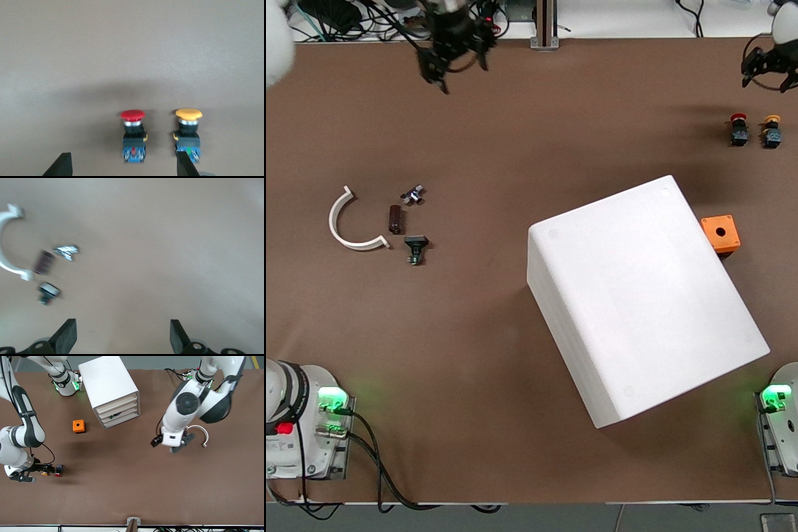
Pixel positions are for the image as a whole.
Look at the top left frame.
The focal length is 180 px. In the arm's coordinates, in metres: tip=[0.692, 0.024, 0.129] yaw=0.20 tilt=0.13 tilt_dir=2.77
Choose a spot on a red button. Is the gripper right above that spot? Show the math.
Red button: at (133, 135)
Where the gripper would land: (136, 126)
Error right in the picture ≈ -0.004 m
Error up in the picture ≈ -0.015 m
Picture right, in the arm's axes = (cos(yaw), sin(yaw)) = (cos(0.20), sin(0.20)) = (0.980, 0.199)
Picture up, in the arm's axes = (-sin(yaw), cos(yaw)) = (-0.199, 0.980)
Move = error right * picture right + error up * picture up = -0.004 * (0.980, 0.199) + (-0.015) * (-0.199, 0.980) = (-0.001, -0.015) m
Goal = tip + move = (0.692, 0.024) + (-0.001, -0.015) = (0.691, 0.009) m
Length of the move = sqrt((-0.001)^2 + (-0.015)^2) = 0.015 m
Lined up (within 0.02 m)? 0.015 < 0.02, so yes
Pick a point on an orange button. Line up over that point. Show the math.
Orange button: at (189, 133)
Where the gripper would land: (136, 126)
Error right in the picture ≈ 0.078 m
Error up in the picture ≈ -0.009 m
Picture right, in the arm's axes = (cos(yaw), sin(yaw)) = (cos(0.20), sin(0.20)) = (0.980, 0.199)
Picture up, in the arm's axes = (-sin(yaw), cos(yaw)) = (-0.199, 0.980)
Move = error right * picture right + error up * picture up = 0.078 * (0.980, 0.199) + (-0.009) * (-0.199, 0.980) = (0.078, 0.007) m
Goal = tip + move = (0.692, 0.024) + (0.078, 0.007) = (0.770, 0.031) m
Length of the move = sqrt(0.078^2 + 0.007^2) = 0.078 m
Lined up before moving (within 0.02 m)? 0.078 >= 0.02, so no
